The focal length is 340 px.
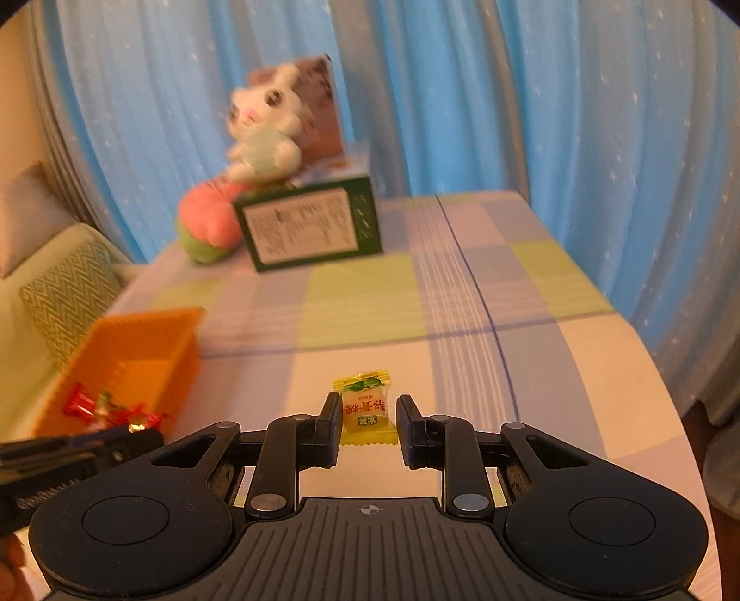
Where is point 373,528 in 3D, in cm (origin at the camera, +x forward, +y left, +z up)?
(5.1, -0.1, -3.5)

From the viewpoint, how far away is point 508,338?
34.9 centimetres

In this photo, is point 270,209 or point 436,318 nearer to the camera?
point 436,318

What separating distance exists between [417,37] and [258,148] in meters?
0.434

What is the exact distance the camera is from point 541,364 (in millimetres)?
314

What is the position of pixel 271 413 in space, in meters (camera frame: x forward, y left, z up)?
(0.327, 0.097, -0.093)

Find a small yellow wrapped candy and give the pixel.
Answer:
(366, 407)

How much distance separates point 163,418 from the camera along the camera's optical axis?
291 mm

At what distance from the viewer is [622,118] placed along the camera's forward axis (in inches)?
18.11

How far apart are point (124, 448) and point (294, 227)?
0.397 metres

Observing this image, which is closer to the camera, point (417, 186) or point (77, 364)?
point (77, 364)

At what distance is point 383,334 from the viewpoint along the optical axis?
38.5 centimetres

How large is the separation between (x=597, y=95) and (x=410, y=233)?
1.667 feet

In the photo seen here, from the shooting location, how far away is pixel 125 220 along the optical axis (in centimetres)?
114.2

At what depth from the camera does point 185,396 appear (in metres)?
0.353

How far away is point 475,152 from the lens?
2.232 feet

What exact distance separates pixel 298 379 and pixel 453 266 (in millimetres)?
256

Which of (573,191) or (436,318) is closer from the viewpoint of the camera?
(436,318)
